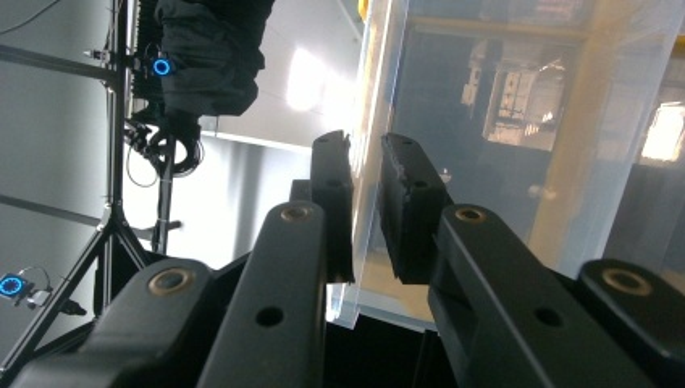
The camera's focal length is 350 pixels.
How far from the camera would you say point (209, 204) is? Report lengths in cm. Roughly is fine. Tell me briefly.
Point (209, 204) lies at roughly 201cm from the camera.
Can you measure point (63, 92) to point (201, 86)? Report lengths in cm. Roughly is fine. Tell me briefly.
In the real scene, point (63, 92) and point (201, 86) are separated by 101cm, point to point.
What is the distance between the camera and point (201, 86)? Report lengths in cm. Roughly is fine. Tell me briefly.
Along the camera's viewing axis, point (201, 86) is 150cm out.
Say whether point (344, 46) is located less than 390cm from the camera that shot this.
Yes
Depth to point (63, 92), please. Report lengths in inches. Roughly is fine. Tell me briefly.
In this image, the depth of point (63, 92) is roughly 75in.
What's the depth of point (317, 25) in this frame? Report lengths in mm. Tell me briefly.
Relative to the camera, point (317, 25) sits at a depth of 2059mm.
